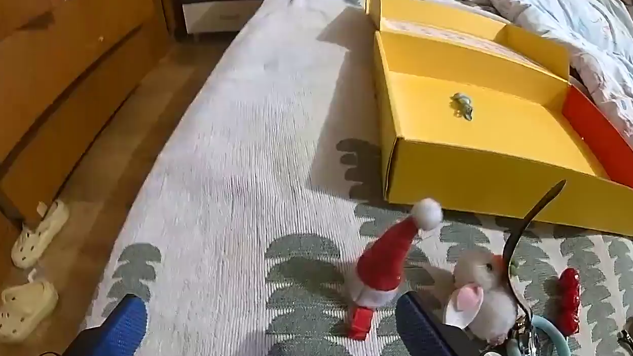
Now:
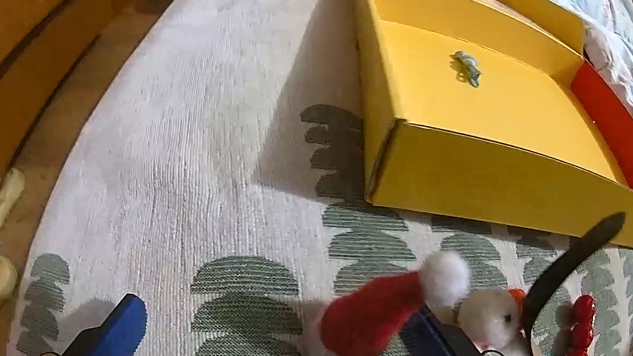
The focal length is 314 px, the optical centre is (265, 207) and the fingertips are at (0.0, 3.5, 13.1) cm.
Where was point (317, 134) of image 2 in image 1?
[348, 158]
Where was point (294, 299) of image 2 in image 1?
[337, 260]
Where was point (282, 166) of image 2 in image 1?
[325, 178]
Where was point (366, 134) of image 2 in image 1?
[382, 157]
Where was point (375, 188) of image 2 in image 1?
[389, 188]
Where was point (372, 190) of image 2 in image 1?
[387, 190]
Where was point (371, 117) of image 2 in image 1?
[384, 144]
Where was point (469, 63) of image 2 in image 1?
[464, 102]
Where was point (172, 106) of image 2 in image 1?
[240, 139]
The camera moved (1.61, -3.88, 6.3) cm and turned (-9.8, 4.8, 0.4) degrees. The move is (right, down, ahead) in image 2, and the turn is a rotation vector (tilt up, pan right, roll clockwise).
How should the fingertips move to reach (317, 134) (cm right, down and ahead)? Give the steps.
In image 1: (348, 158)
Lens distortion: small
Without the rotation = (348, 158) rotated by (9.8, -4.8, -0.4) degrees = (323, 102)
Disparity in y = 102 − 134 = -32 px
Pixels from centre = 102 − 207 = -105 px
Depth = (focal length × move down − pixels from centre × move ahead) / disparity = (314 × (-3.88) − (-105) × 6.3) / (-32) = (-1218.32 − (-661.5)) / (-32) = -556.82 / (-32) = 17.4 cm
Right of the camera = (x − centre x) × depth / focal length = (317 − 265) × 17.4 / 314 = 2.9 cm
Down from the camera = (y − centre y) × depth / focal length = (134 − 207) × 17.4 / 314 = -4.0 cm
Offset = (right, down, depth) − fingertips = (2.9, -4.0, 17.4) − (0.0, 3.5, 13.1) = (2.9, -7.5, 4.3) cm
Between the fingers? no
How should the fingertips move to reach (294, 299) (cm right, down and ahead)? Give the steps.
In image 1: (337, 260)
Lens distortion: small
Without the rotation = (337, 260) rotated by (9.8, -4.8, -0.4) degrees = (309, 205)
Disparity in y = 205 − 299 = -94 px
Pixels from centre = 205 − 207 = -2 px
Depth = (focal length × move down − pixels from centre × move ahead) / disparity = (314 × (-3.88) − (-2) × 6.3) / (-94) = (-1218.32 − (-12.6)) / (-94) = -1205.72 / (-94) = 12.8 cm
Right of the camera ≈ 1.3 cm
Down from the camera ≈ 3.9 cm
Offset = (right, down, depth) − fingertips = (1.3, 3.9, 12.8) − (0.0, 3.5, 13.1) = (1.3, 0.4, -0.3) cm
Between the fingers? yes
